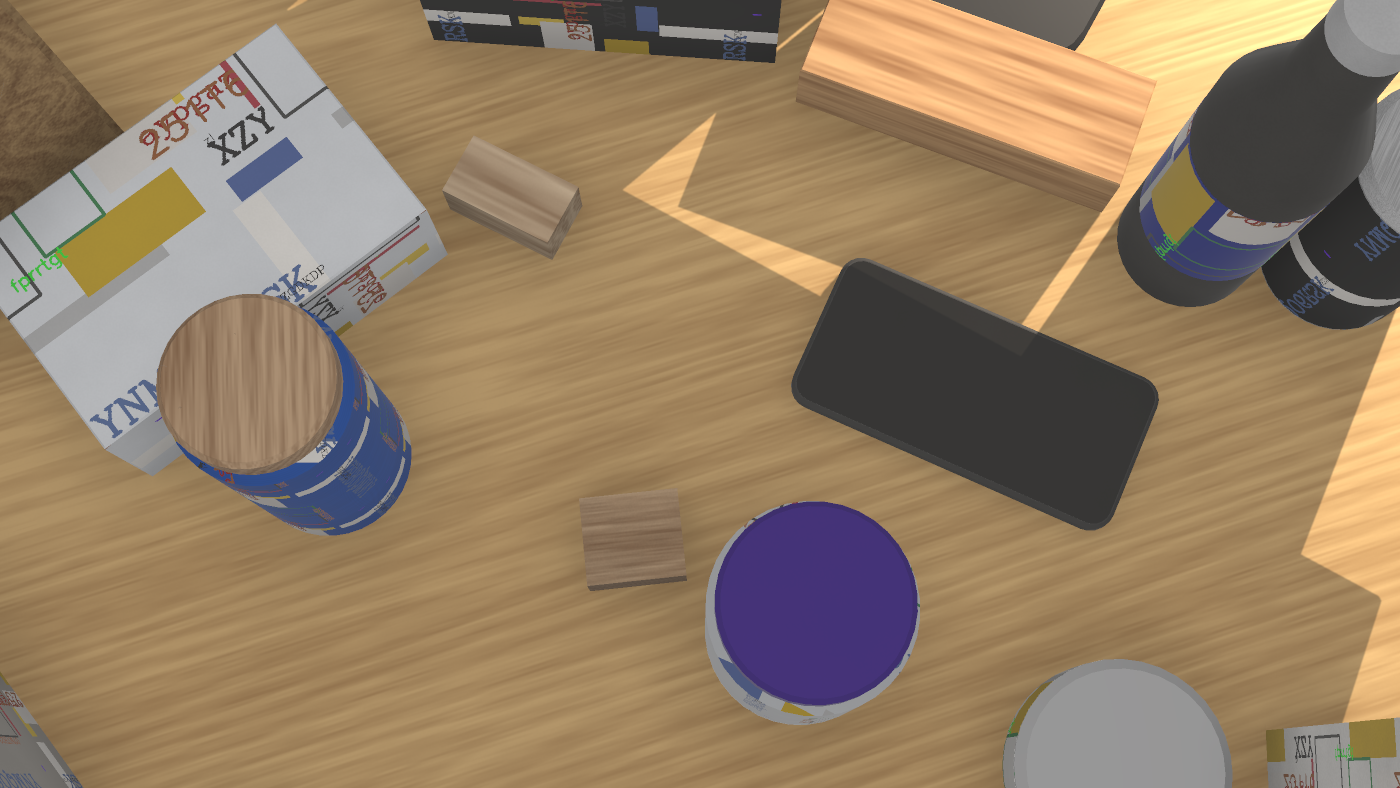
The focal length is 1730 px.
The estimated depth of pixel (841, 719) from the camera is 70.9 centimeters.
The estimated depth of the block seen at (512, 197) from the camera is 73.2 centimeters.
The distance separating the block seen at (512, 197) and the box seen at (205, 234) is roughly 12.7 centimeters.
